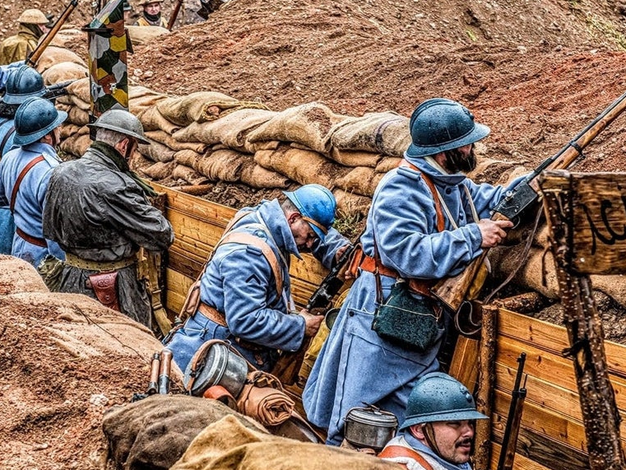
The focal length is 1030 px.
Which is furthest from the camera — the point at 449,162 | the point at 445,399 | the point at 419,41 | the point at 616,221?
the point at 419,41

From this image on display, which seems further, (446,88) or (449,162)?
(446,88)

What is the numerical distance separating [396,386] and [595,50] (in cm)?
422

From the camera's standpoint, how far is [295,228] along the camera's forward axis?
15.0 feet

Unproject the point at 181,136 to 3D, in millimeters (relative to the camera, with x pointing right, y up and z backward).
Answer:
(-1004, 754, -7930)

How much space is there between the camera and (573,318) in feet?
8.14

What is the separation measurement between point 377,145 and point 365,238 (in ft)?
4.60

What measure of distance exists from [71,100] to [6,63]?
3083 millimetres

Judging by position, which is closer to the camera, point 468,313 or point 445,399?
point 445,399

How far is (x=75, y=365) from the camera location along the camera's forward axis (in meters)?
4.55

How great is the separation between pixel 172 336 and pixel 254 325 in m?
0.49

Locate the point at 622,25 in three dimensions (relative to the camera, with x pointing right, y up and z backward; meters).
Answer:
(3.71, 2.51, -12.24)

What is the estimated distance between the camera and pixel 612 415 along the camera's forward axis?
252cm

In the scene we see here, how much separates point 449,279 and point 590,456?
5.33 feet

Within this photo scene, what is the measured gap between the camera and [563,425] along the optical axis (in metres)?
3.87

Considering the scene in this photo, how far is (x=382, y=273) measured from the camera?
166 inches

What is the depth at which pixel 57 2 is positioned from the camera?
20.1 meters

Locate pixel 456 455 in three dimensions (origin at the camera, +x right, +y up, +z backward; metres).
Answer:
(0.45, -0.69, -3.19)

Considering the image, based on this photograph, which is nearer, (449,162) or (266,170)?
(449,162)

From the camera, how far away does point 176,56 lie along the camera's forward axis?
10.9 meters

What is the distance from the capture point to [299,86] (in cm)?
865

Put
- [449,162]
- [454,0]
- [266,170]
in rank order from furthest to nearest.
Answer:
[454,0] > [266,170] > [449,162]

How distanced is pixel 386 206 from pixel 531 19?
828cm
